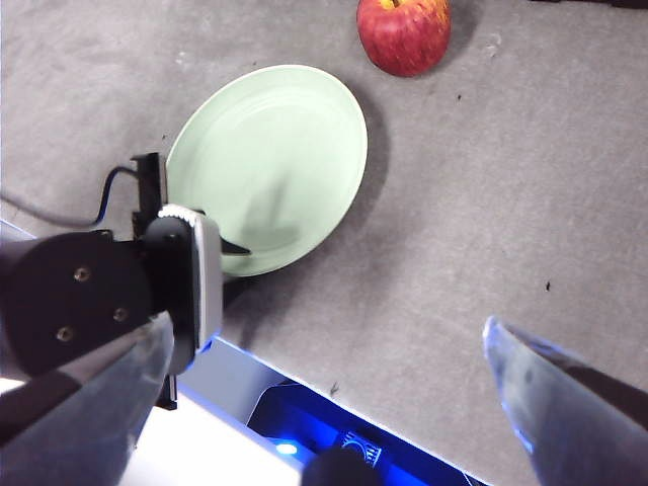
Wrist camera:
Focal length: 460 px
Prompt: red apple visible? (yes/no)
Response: Yes

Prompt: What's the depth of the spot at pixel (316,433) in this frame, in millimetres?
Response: Approx. 991 millimetres

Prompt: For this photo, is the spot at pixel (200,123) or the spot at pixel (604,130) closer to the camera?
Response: The spot at pixel (604,130)

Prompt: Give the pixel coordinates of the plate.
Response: (273,152)

